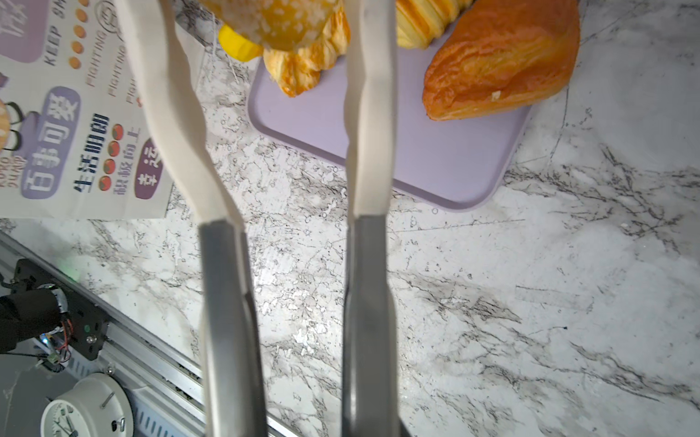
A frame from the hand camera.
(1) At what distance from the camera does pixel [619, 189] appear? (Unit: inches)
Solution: Approximately 11.3 in.
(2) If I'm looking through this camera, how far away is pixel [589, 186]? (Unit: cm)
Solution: Depth: 29.1 cm.
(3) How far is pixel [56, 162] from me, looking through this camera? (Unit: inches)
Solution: The depth is 8.4 in.
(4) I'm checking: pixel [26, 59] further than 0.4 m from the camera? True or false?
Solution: False.
